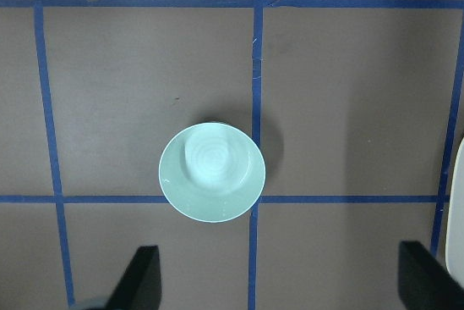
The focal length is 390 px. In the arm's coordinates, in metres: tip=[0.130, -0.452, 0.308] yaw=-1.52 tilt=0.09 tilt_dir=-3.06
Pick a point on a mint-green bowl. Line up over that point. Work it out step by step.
Mint-green bowl: pixel (210, 163)
Going straight down, the gripper lands at: (257, 111)
Offset right in the image ≈ -0.058 m
Offset up in the image ≈ -0.064 m
Image right, in the arm's axes = (cos(yaw), sin(yaw)) = (cos(-1.52), sin(-1.52)) = (0.051, -0.999)
Image up, in the arm's axes = (-sin(yaw), cos(yaw)) = (0.999, 0.051)
Move = offset right · image right + offset up · image up = -0.058 · (0.051, -0.999) + (-0.064) · (0.999, 0.051) = (-0.067, 0.055) m
New position = tip + move = (0.130, -0.452) + (-0.067, 0.055) = (0.063, -0.397) m
Length of the move = √((-0.067)² + 0.055²) = 0.087 m
Lined up already (within 0.02 m)? 0.087 ≥ 0.02, so no
